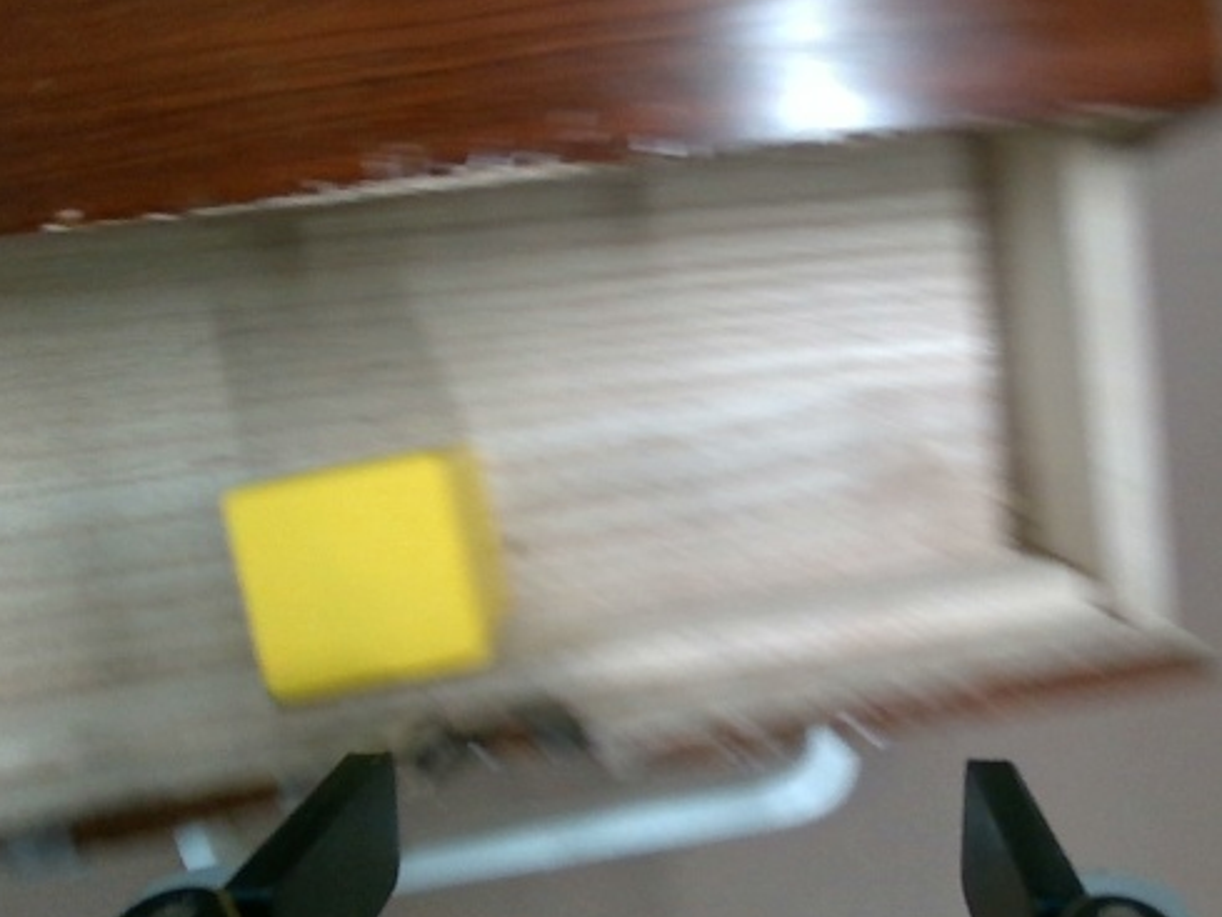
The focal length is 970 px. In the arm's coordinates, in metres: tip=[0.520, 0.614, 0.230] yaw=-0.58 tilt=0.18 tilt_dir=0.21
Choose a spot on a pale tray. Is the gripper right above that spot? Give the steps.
Pale tray: at (775, 431)
Where the gripper would land: (667, 674)
Error right in the picture ~ 0.034 m
Error up in the picture ~ 0.062 m
Picture right, in the arm's axes = (cos(yaw), sin(yaw)) = (cos(-0.58), sin(-0.58)) = (0.836, -0.548)
Picture up, in the arm's axes = (-sin(yaw), cos(yaw)) = (0.548, 0.836)
Move = error right * picture right + error up * picture up = 0.034 * (0.836, -0.548) + 0.062 * (0.548, 0.836) = (0.062, 0.033) m
Target = tip + move = (0.520, 0.614) + (0.062, 0.033) = (0.582, 0.647) m
Distance to move = sqrt(0.062**2 + 0.033**2) = 0.070 m
Lined up (within 0.02 m)? 0.070 >= 0.02, so no
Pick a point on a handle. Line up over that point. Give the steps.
Handle: at (648, 820)
Where the gripper would land: (667, 674)
Error right in the picture ~ -0.003 m
Error up in the picture ~ -0.078 m
Picture right, in the arm's axes = (cos(yaw), sin(yaw)) = (cos(-0.58), sin(-0.58)) = (0.836, -0.548)
Picture up, in the arm's axes = (-sin(yaw), cos(yaw)) = (0.548, 0.836)
Move = error right * picture right + error up * picture up = -0.003 * (0.836, -0.548) + (-0.078) * (0.548, 0.836) = (-0.045, -0.064) m
Target = tip + move = (0.520, 0.614) + (-0.045, -0.064) = (0.475, 0.550) m
Distance to move = sqrt((-0.045)**2 + (-0.064)**2) = 0.078 m
Lined up to begin with (within 0.02 m)? 0.078 >= 0.02, so no
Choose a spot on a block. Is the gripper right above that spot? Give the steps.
Block: at (361, 570)
Where the gripper would land: (667, 674)
Error right in the picture ~ -0.066 m
Error up in the picture ~ 0.032 m
Picture right, in the arm's axes = (cos(yaw), sin(yaw)) = (cos(-0.58), sin(-0.58)) = (0.836, -0.548)
Picture up, in the arm's axes = (-sin(yaw), cos(yaw)) = (0.548, 0.836)
Move = error right * picture right + error up * picture up = -0.066 * (0.836, -0.548) + 0.032 * (0.548, 0.836) = (-0.038, 0.063) m
Target = tip + move = (0.520, 0.614) + (-0.038, 0.063) = (0.482, 0.677) m
Distance to move = sqrt((-0.038)**2 + 0.063**2) = 0.074 m
Lined up (within 0.02 m)? 0.074 >= 0.02, so no
